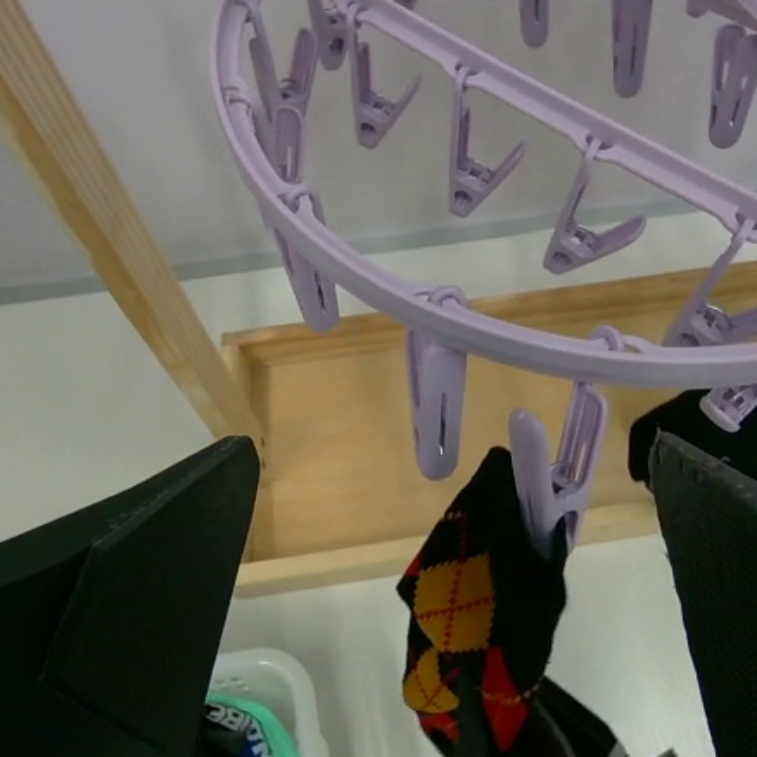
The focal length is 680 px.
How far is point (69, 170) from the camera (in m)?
0.284
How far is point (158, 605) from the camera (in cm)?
10.2
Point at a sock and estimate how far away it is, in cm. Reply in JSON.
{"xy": [481, 597], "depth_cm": 23.7}
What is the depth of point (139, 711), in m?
0.096
